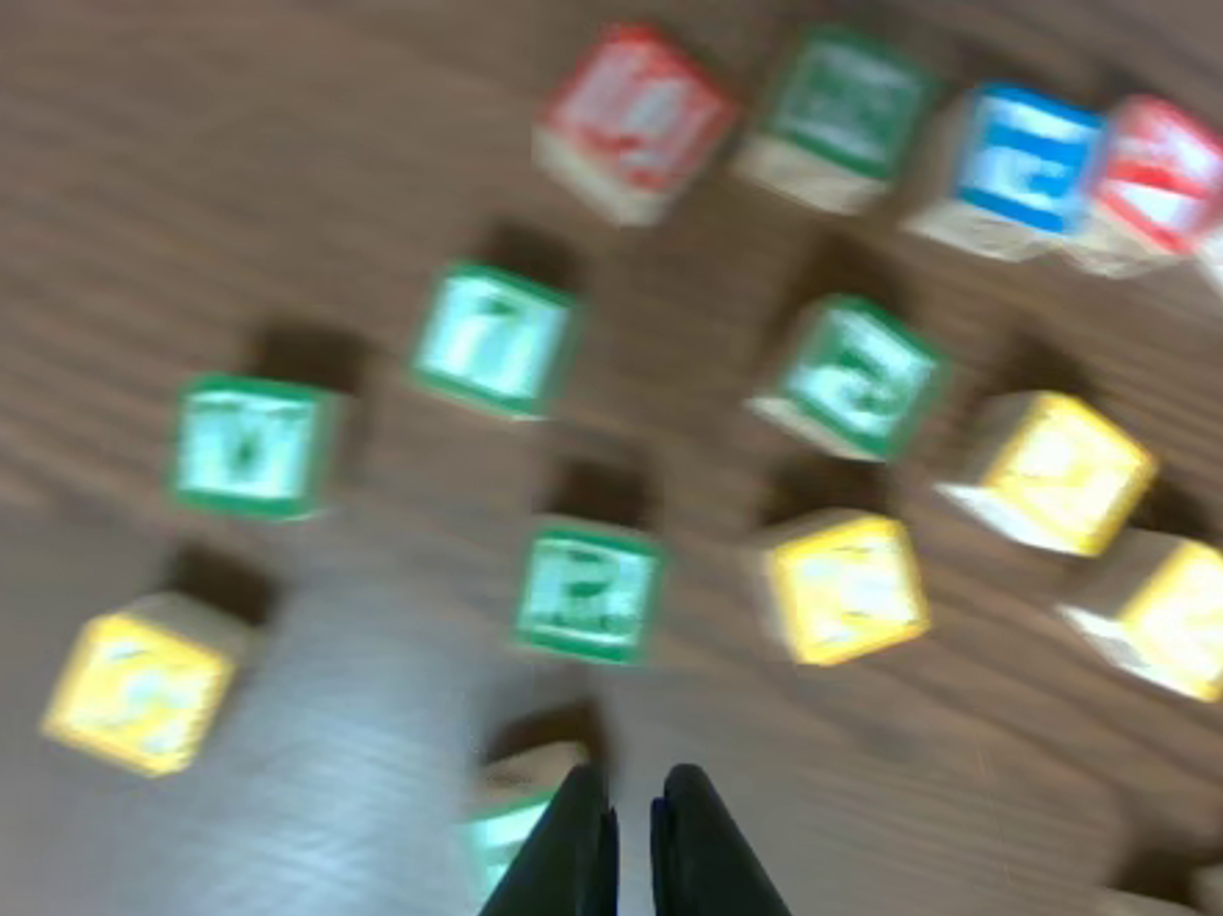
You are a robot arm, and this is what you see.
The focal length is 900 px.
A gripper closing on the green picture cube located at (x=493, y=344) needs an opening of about 3.1 centimetres.
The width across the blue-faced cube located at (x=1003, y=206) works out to 3.5 centimetres.
